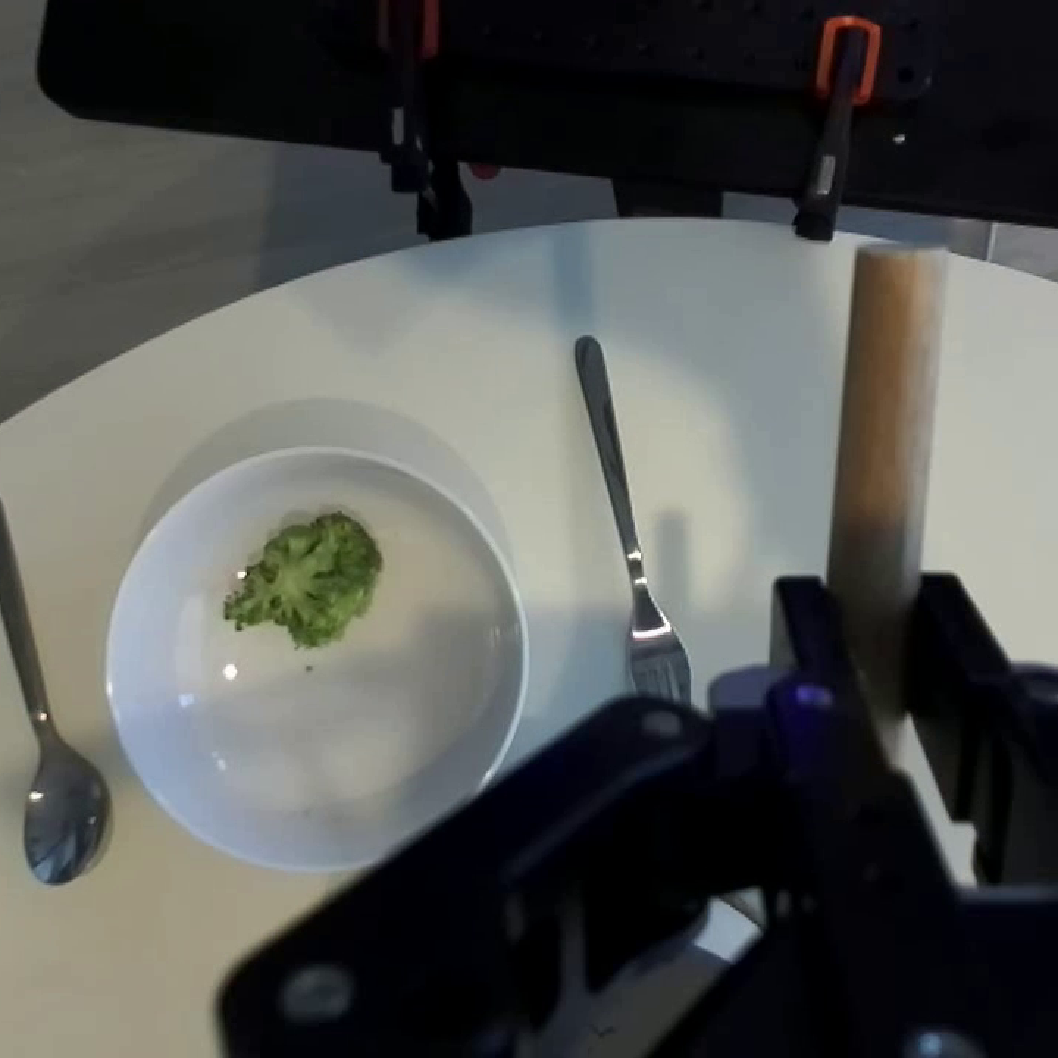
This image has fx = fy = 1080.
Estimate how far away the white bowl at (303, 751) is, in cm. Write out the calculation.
Physical size ~ 17.8 cm
Edges: (136, 772), (490, 536)
Size in the image = sqrt((490 - 136)**2 + (772 - 536)**2) = 425 px
Distance from the camera = focal length * physical size / size in the image = 1080 * 17.8 / 425 = 45.2 cm
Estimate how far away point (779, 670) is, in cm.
14.8
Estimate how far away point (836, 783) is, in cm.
10.2
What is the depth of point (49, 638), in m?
0.512
